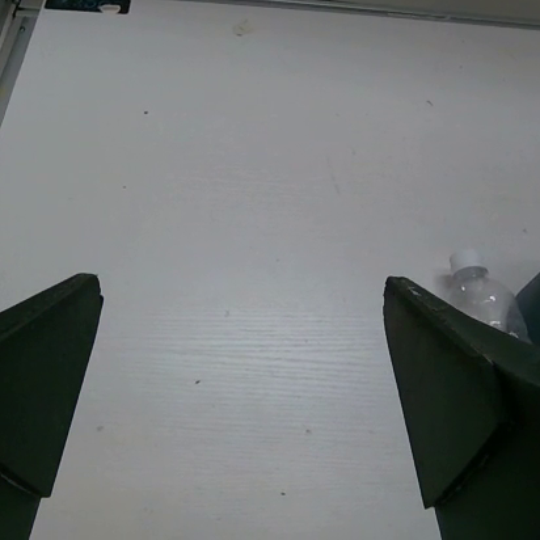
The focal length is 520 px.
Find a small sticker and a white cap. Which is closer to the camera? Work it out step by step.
Small sticker: at (55, 1), depth ≈ 68.1 cm
White cap: at (464, 258), depth ≈ 48.1 cm
Depths: 48.1 < 68.1
Closer to the camera: white cap
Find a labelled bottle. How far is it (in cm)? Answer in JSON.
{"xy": [475, 294], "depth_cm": 46.4}
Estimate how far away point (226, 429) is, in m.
0.421
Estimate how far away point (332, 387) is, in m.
0.447
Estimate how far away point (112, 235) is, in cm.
50.5
